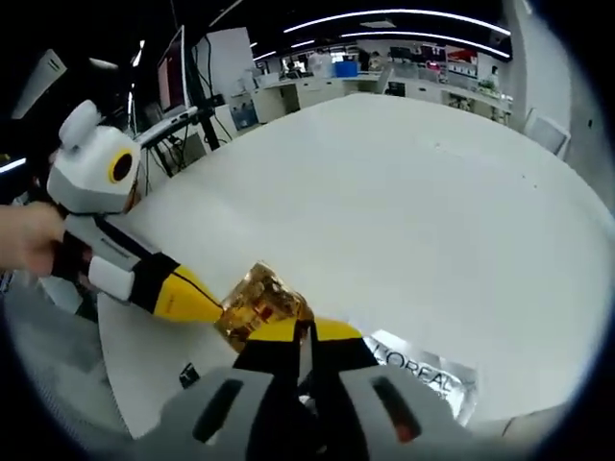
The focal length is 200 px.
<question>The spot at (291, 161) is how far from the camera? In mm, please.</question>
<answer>Depth: 316 millimetres.</answer>
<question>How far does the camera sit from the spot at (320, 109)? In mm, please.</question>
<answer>I'd say 589 millimetres.</answer>
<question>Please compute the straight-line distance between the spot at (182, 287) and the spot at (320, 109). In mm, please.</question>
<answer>Somewhere around 662 millimetres.</answer>
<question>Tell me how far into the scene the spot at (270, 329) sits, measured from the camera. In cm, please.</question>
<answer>I'd estimate 9.0 centimetres.</answer>
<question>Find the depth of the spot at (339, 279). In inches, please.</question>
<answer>Its depth is about 6.0 inches.</answer>
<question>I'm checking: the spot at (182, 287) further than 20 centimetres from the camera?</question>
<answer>No</answer>
